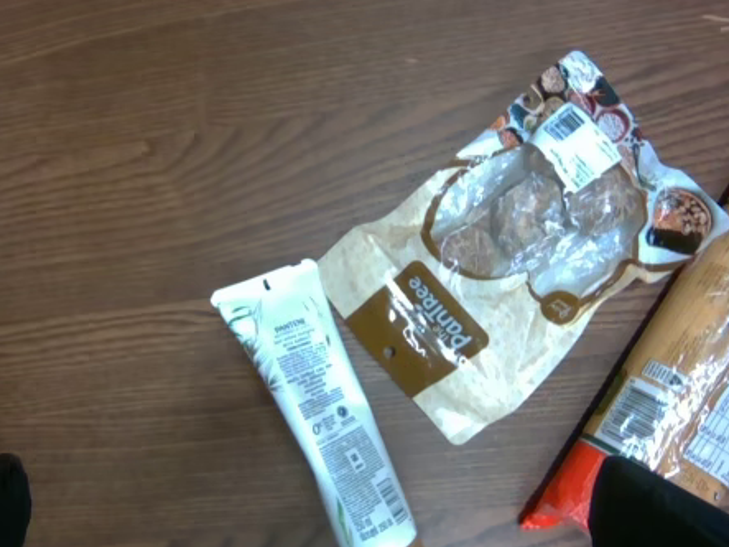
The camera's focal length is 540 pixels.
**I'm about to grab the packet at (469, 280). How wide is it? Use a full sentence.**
In reality, the packet at (469, 280) is 0.134 m wide.

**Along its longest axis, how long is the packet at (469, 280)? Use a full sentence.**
From one end to the other, the packet at (469, 280) is roughly 0.218 m.

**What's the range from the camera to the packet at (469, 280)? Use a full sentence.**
In camera coordinates, the packet at (469, 280) has a depth of 0.334 m.

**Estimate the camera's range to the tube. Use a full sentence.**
The camera sees the tube at a depth of 0.345 m.

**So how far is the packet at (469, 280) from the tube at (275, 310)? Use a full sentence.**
As the crow flies, the packet at (469, 280) to the tube at (275, 310) is 0.124 m.

